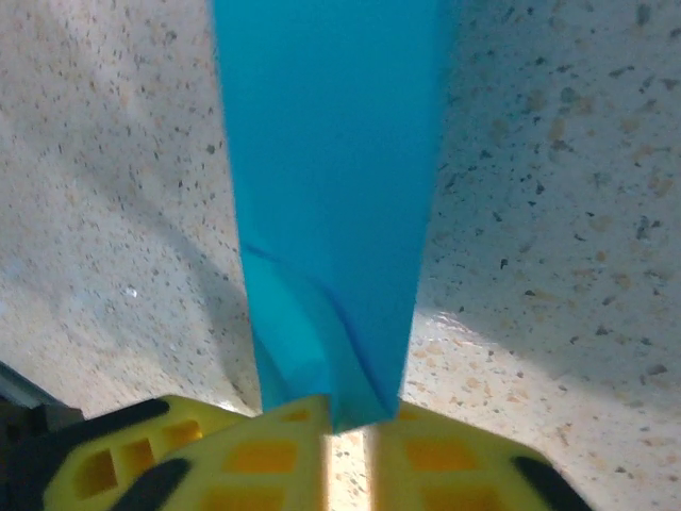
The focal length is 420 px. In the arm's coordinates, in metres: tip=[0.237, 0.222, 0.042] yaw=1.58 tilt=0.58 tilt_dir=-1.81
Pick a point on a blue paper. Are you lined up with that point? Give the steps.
Blue paper: pixel (330, 80)
Where the gripper would land: (381, 378)
Gap right in the image ≈ -0.020 m
Gap up in the image ≈ 0.072 m
Image right, in the arm's axes = (cos(yaw), sin(yaw)) = (cos(1.58), sin(1.58)) = (-0.009, 1.000)
Image up, in the arm's axes = (-sin(yaw), cos(yaw)) = (-1.000, -0.009)
Move = gap right × image right + gap up × image up = -0.020 × (-0.009, 1.000) + 0.072 × (-1.000, -0.009) = (-0.072, -0.021) m
New position = tip + move = (0.237, 0.222) + (-0.072, -0.021) = (0.165, 0.201) m
Length of the move = √((-0.072)² + (-0.021)²) = 0.075 m
Lined up (within 0.02 m)? 0.075 ≥ 0.02, so no
